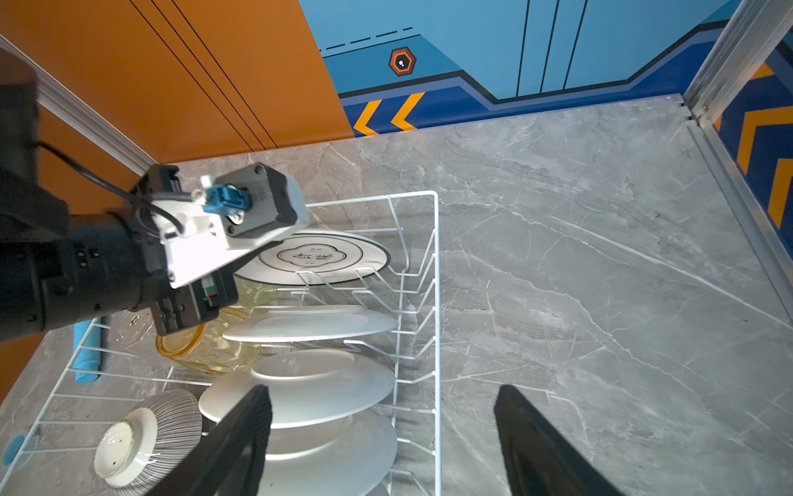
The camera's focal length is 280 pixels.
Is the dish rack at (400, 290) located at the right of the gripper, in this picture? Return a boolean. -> true
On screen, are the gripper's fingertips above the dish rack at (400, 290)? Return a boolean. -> false
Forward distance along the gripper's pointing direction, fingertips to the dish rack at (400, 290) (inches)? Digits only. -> 10.1
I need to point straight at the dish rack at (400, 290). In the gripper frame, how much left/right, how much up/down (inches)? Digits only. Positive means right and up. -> 0.9, -5.7
